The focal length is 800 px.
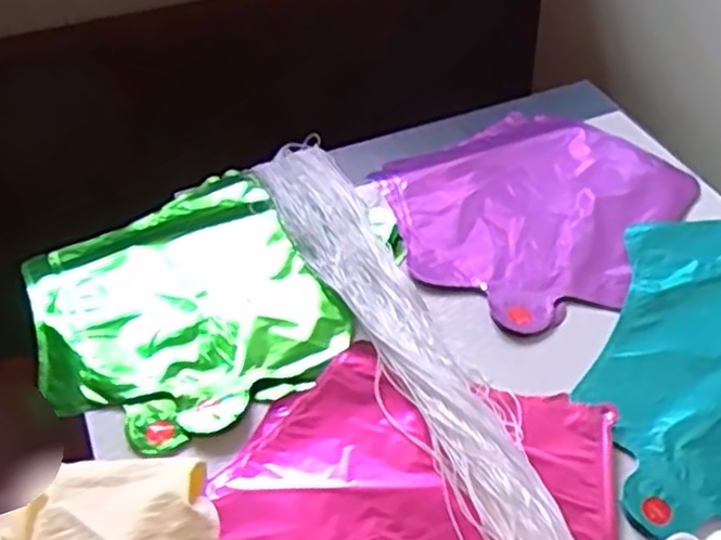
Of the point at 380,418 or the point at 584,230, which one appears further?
the point at 584,230

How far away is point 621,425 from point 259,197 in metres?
0.343

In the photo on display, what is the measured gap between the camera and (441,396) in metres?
0.464

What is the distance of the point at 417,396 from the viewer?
471mm

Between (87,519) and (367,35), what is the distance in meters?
0.837

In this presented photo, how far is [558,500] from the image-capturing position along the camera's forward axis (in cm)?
42.9

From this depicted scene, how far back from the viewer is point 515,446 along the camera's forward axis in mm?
445

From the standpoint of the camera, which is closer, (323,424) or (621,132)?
(323,424)

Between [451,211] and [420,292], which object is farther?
[451,211]

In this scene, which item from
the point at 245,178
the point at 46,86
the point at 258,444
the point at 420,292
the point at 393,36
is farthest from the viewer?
the point at 393,36

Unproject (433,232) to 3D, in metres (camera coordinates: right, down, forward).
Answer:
(0.054, -0.028, 0.601)

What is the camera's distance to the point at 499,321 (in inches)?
20.79

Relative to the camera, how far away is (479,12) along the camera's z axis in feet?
3.428

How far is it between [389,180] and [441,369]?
0.223 meters

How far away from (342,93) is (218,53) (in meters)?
0.179

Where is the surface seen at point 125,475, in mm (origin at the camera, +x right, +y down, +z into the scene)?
(-110, 96, 377)

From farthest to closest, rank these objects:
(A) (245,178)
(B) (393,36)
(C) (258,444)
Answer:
(B) (393,36), (A) (245,178), (C) (258,444)

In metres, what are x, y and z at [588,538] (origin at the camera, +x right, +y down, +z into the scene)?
(0.120, 0.141, 0.411)

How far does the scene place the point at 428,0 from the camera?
1038 mm

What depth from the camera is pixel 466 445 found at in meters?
0.436

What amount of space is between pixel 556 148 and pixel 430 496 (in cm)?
35.6

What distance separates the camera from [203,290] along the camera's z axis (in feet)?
2.117

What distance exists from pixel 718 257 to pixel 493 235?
0.161 metres
